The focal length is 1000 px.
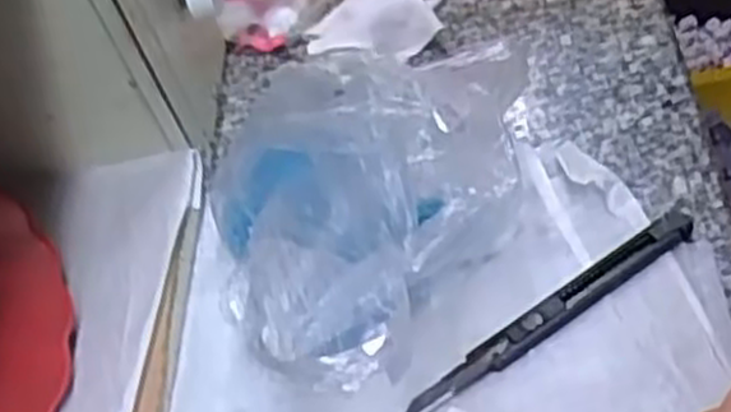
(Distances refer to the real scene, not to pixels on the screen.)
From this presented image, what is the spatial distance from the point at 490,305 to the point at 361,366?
14.6 cm

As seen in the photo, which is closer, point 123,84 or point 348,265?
point 348,265

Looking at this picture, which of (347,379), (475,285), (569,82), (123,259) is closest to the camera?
(347,379)

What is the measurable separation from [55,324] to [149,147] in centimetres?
12.2

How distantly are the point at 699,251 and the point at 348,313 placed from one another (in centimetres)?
19.4

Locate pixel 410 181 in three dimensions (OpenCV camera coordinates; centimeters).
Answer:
(1.9, -1.0, 42.1)

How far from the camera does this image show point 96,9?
0.49 m

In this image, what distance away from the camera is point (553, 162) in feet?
1.72

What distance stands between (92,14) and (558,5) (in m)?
0.28

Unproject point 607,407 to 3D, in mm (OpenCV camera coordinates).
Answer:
(101, 84, 407)

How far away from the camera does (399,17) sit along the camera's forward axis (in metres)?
0.61

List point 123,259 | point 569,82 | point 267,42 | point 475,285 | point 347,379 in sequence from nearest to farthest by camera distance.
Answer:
point 347,379 < point 475,285 < point 123,259 < point 569,82 < point 267,42

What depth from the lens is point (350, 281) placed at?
0.39 m

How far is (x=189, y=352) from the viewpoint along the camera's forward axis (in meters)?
0.49

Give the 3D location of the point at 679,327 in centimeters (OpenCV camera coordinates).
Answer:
(14.0, 5.3, 43.1)

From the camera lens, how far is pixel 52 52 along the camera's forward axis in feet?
1.69

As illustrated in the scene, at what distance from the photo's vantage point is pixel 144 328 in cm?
47.2

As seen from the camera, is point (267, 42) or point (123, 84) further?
point (267, 42)

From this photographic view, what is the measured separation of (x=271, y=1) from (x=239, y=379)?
25.9 cm

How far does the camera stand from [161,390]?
0.46 metres

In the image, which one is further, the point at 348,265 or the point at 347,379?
the point at 348,265

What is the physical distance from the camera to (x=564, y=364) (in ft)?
1.40

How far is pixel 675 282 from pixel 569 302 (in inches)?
2.03
